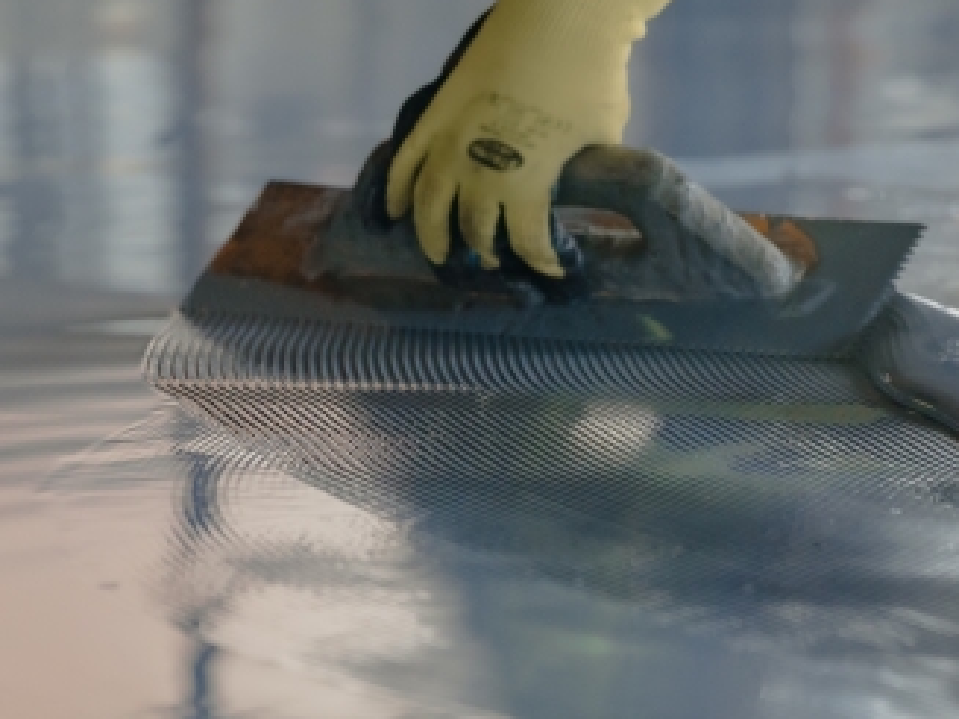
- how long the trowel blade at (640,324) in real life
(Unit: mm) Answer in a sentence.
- The longest side of the trowel blade at (640,324) is approximately 269 mm.
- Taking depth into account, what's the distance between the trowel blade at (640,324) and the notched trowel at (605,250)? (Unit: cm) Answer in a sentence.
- Taking depth into account, the trowel blade at (640,324) and the notched trowel at (605,250) are 5.1 cm apart.
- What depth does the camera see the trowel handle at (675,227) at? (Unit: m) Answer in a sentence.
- From where the picture was taken, the trowel handle at (675,227) is about 1.523 m away.
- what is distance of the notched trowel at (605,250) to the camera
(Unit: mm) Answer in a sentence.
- The distance between the lens and the notched trowel at (605,250) is 1554 mm.
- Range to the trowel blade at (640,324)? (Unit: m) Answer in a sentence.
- The trowel blade at (640,324) has a depth from the camera of 1.516 m.
